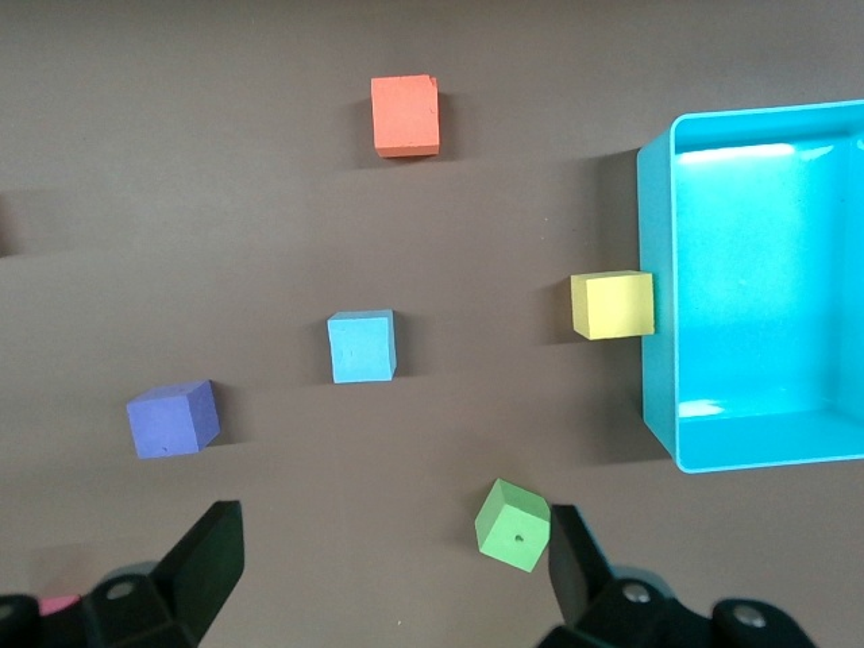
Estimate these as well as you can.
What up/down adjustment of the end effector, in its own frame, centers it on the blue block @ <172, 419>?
down: 73 millimeters
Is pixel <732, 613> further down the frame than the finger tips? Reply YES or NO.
YES
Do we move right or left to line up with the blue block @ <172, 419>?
left
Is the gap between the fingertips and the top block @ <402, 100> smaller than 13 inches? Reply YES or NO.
NO
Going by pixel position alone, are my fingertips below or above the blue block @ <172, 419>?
below
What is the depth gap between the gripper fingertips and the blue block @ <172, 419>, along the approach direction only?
349 millimeters
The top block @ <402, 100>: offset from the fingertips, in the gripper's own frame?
left: 15 millimeters, then up: 227 millimeters, then forward: 337 millimeters
